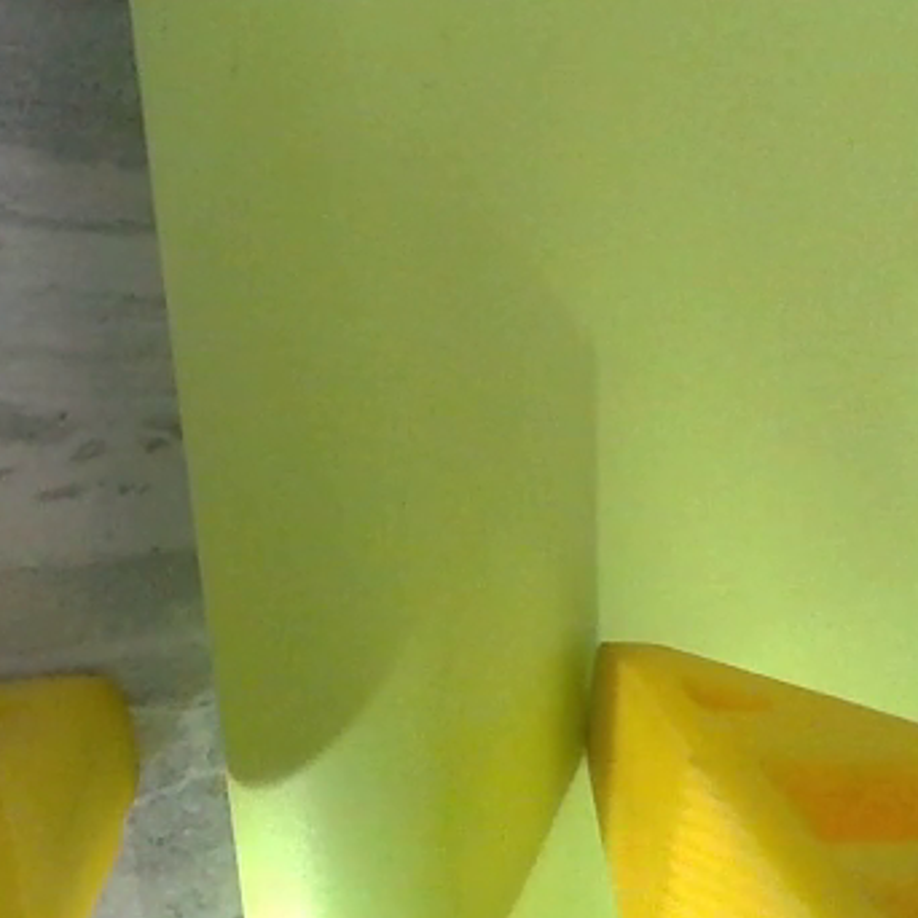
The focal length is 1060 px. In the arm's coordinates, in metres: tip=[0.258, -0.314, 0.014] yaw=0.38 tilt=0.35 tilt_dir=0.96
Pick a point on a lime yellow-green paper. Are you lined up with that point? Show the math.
Lime yellow-green paper: at (607, 14)
Going straight down, the gripper lands at: (334, 706)
Error right in the image: about 0.022 m
Error up in the image: about 0.059 m
Image right, in the arm's axes = (cos(yaw), sin(yaw)) = (cos(0.38), sin(0.38)) = (0.929, 0.371)
Image up, in the arm's axes = (-sin(yaw), cos(yaw)) = (-0.371, 0.929)
Move = error right * image right + error up * image up = 0.022 * (0.929, 0.371) + 0.059 * (-0.371, 0.929) = (-0.001, 0.063) m
New position = tip + move = (0.258, -0.314) + (-0.001, 0.063) = (0.257, -0.251) m
Length of the move = sqrt((-0.001)^2 + 0.063^2) = 0.063 m
Lined up (within 0.02 m)? 0.063 >= 0.02, so no
